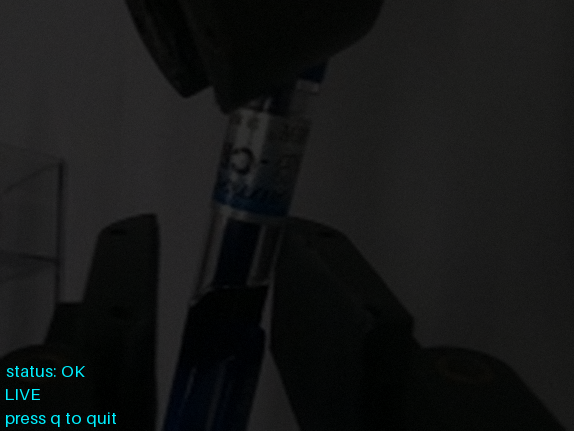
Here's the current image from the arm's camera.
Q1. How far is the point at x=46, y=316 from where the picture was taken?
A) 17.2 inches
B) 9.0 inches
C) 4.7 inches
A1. B)

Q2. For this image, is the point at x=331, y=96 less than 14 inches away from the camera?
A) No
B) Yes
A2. B)

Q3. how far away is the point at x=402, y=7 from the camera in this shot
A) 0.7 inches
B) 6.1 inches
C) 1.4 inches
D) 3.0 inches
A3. B)

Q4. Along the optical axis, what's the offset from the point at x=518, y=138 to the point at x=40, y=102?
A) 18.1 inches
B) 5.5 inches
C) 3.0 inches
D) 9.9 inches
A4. B)

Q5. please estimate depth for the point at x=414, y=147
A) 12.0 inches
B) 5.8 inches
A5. B)

